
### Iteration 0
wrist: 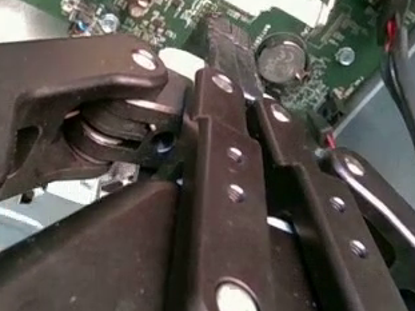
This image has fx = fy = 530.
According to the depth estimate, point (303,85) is 23.6 cm from the camera.
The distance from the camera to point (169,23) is 21.2 cm.
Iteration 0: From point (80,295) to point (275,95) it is 18.4 cm.

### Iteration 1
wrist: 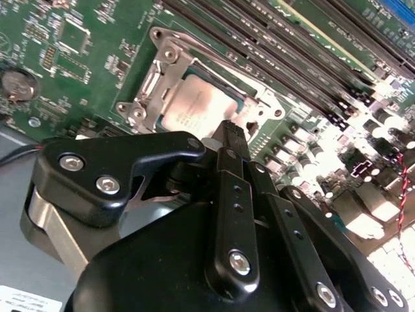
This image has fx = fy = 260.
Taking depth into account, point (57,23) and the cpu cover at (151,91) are 6.9 cm apart.
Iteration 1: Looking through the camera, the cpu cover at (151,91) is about 16.8 cm away.

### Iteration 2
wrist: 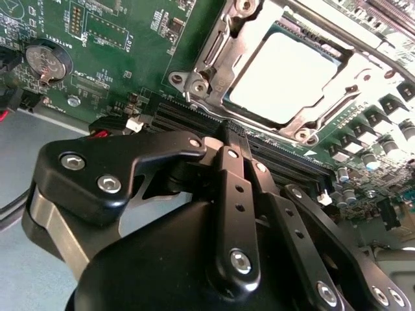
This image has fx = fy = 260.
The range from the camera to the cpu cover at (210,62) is 12.5 cm.
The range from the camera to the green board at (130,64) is 13.8 cm.
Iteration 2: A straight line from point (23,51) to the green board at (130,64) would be 5.9 cm long.
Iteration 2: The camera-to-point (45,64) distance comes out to 13.6 cm.
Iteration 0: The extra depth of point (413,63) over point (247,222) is 13.4 cm.
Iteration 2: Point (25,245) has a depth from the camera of 12.2 cm.
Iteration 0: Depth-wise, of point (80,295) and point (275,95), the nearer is point (80,295).
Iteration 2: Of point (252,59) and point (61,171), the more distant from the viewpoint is point (252,59).
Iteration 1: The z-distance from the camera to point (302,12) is 14.7 cm.
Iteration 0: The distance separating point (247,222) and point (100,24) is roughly 15.1 cm.
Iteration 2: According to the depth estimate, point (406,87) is 13.3 cm from the camera.
